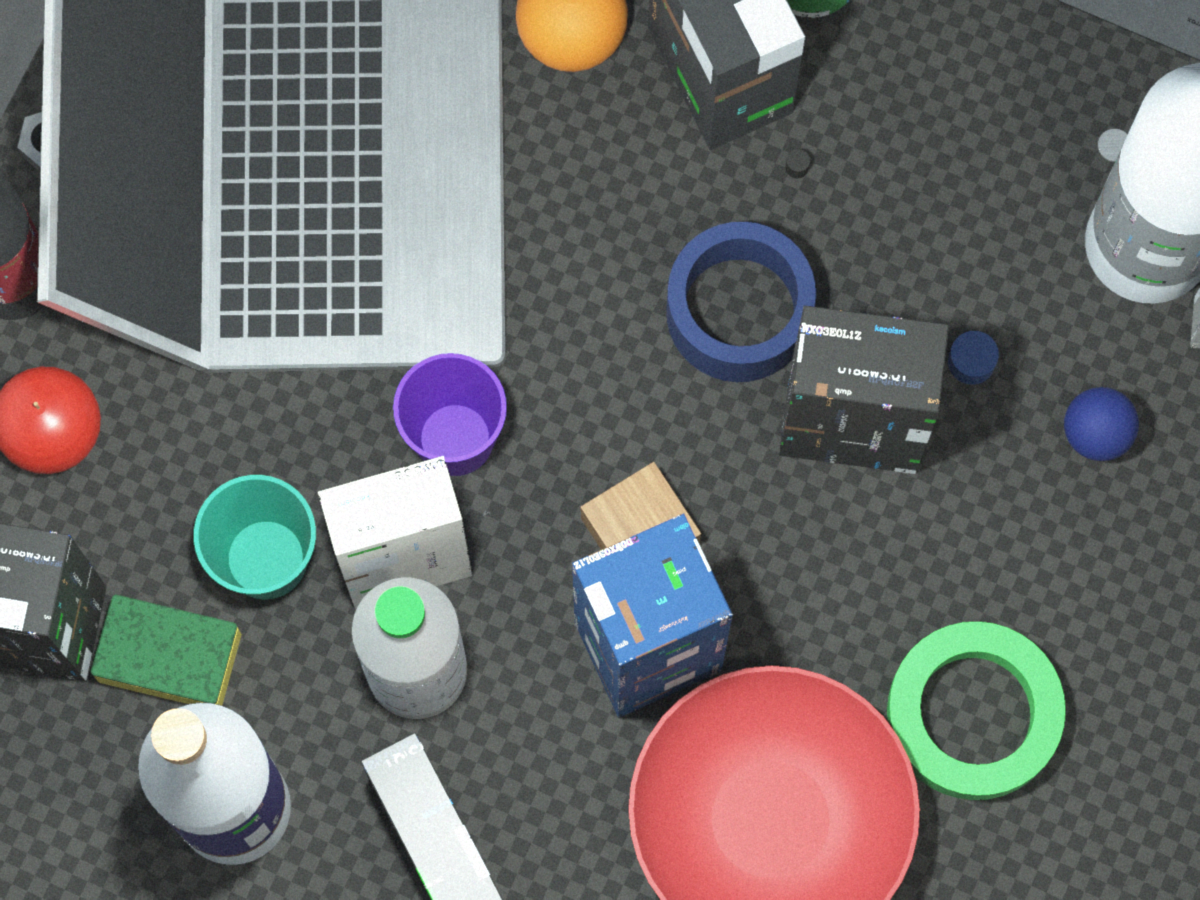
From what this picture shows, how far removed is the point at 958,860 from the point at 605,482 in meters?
0.35

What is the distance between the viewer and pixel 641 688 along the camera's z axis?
215.0 centimetres

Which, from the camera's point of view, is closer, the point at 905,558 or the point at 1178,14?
the point at 905,558

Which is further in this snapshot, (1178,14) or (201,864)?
(1178,14)

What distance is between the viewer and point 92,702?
87.61 inches

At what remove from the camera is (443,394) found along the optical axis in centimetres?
225.1

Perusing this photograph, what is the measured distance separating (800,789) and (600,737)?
137mm

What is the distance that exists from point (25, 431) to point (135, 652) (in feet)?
0.54

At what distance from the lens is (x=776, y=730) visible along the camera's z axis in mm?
2211

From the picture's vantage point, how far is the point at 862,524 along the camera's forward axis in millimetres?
2255

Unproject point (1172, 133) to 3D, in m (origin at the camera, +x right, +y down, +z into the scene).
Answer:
(0.352, -0.195, 2.049)

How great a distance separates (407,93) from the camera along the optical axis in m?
2.32

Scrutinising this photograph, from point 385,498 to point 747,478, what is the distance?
296 millimetres

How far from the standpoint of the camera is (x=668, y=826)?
2188 mm

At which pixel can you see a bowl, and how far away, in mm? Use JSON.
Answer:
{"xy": [773, 793], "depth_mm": 2206}

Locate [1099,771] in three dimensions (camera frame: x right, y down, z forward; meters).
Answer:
(0.332, 0.214, 2.214)

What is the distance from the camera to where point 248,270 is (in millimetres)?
2285

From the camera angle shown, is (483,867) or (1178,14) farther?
(1178,14)
